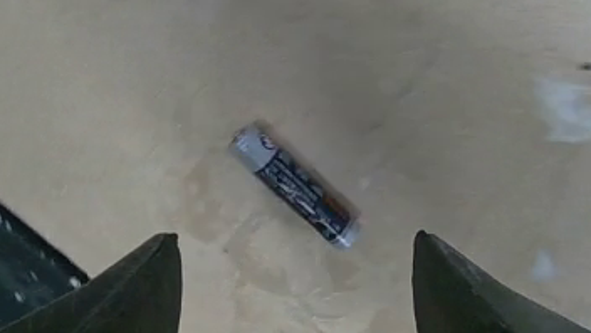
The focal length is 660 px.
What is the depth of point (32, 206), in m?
0.197
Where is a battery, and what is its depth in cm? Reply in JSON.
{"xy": [261, 153], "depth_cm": 18.0}
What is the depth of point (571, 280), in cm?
18.9
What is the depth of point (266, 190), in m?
0.186
